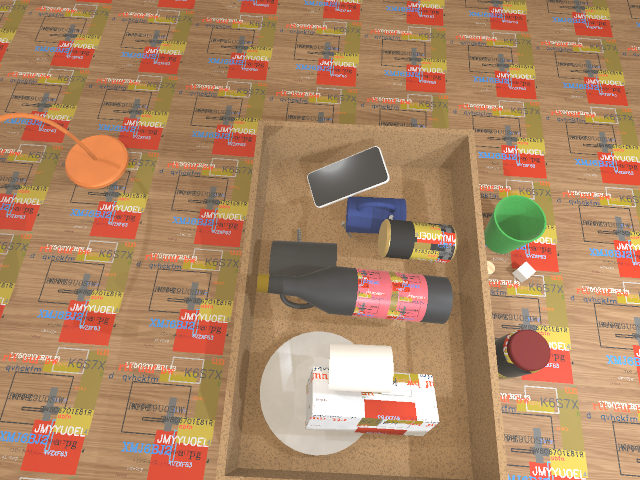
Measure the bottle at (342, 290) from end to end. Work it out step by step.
True size: about 30.1 cm
Edge pixels: (257, 282), (452, 302)
Size in the image = sqrt((452 - 257)^2 + (302 - 282)^2) = 196 px
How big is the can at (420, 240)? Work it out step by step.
True size: about 13.0 cm
Edge pixels: (378, 237), (456, 244)
Size in the image = sqrt((456 - 378)^2 + (244 - 237)^2) = 78 px
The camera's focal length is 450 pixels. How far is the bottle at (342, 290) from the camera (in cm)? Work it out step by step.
Distance = focal length * true size / size in the image = 450 * 30.1 / 196 = 69.1 cm
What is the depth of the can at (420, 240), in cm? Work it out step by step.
Distance = focal length * true size / size in the image = 450 * 13.0 / 78 = 75.0 cm
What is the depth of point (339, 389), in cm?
63.5
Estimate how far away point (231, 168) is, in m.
0.934
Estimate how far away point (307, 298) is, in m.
0.691
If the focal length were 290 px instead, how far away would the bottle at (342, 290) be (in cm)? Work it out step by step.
Distance = focal length * true size / size in the image = 290 * 30.1 / 196 = 44.5 cm
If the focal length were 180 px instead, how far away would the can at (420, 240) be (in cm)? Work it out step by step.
Distance = focal length * true size / size in the image = 180 * 13.0 / 78 = 30.0 cm
